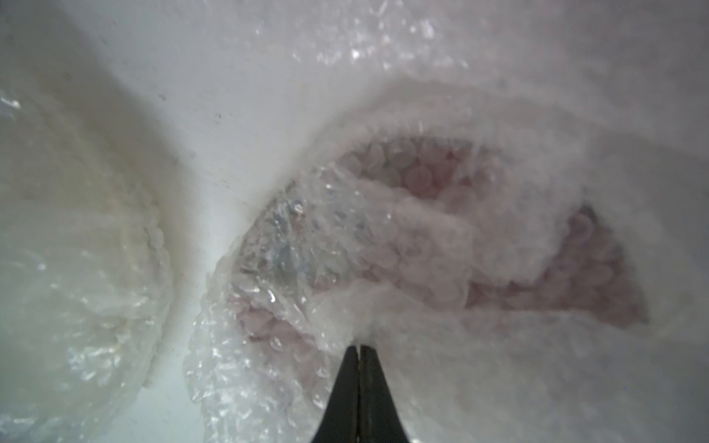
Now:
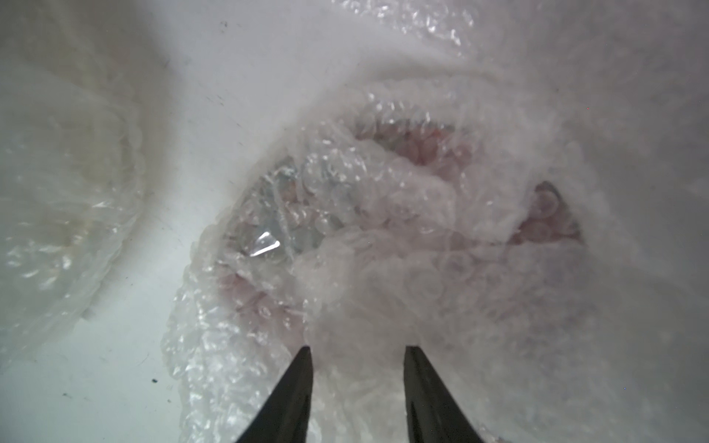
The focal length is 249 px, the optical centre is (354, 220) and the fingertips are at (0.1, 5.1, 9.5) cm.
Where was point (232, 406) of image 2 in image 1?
out of view
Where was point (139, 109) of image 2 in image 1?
[157, 211]
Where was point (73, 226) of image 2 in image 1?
[118, 328]
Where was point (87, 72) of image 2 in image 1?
[110, 193]
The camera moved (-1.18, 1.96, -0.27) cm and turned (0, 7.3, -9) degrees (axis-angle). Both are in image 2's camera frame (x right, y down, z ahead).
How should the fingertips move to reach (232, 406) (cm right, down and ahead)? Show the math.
In image 1: out of view, so can't triangulate
Depth ≈ 10.5 cm
Right of the camera ≈ -5.2 cm
Down from the camera ≈ 7.3 cm
Offset = (right, down, depth) − fingertips = (-5.2, 7.3, 10.5) − (0.1, 5.1, 9.5) = (-5.3, 2.2, 1.0) cm
Would closing now pinch that exact spot? no
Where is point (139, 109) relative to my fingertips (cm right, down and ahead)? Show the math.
In image 1: (157, 211)
Lens distortion: small, but non-square pixels can throw off triangulation
Depth ≈ 10.5 cm
Right of the camera ≈ -9.1 cm
Down from the camera ≈ -4.4 cm
Offset = (right, down, depth) − fingertips = (-9.1, -4.4, 10.5) − (0.1, 5.1, 9.5) = (-9.2, -9.5, 1.0) cm
Would closing now pinch that exact spot? no
